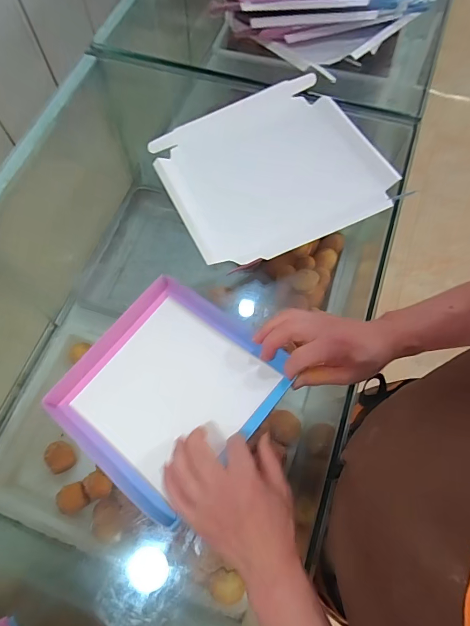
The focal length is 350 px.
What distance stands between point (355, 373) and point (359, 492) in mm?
140

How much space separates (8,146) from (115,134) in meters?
1.176

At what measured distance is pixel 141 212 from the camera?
0.985 meters

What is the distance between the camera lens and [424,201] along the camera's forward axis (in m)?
1.894

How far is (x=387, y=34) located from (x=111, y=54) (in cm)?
50.9

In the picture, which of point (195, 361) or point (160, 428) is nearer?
point (160, 428)

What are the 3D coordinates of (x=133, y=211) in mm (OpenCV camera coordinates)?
(-278, -259, 978)

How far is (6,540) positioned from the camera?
1.952ft

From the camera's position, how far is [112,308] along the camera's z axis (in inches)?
33.57

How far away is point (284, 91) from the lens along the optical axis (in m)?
0.671

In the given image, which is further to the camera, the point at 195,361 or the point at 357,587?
the point at 195,361

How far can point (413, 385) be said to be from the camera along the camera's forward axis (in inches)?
13.47

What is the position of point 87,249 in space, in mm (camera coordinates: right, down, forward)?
(-600, -237, 1429)

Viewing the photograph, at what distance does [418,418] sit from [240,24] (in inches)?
28.58

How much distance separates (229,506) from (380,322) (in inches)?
10.28

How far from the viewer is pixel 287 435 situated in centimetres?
65.0

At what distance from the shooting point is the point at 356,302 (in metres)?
0.857

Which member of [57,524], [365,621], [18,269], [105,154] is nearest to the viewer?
[365,621]

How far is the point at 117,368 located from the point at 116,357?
16mm

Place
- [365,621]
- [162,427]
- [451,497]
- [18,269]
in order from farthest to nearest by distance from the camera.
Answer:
[18,269] > [162,427] > [365,621] > [451,497]

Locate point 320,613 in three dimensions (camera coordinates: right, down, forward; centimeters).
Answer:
(7.1, 25.5, 27.2)

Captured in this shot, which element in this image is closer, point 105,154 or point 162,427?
point 162,427

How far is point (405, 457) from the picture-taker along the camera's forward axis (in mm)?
261
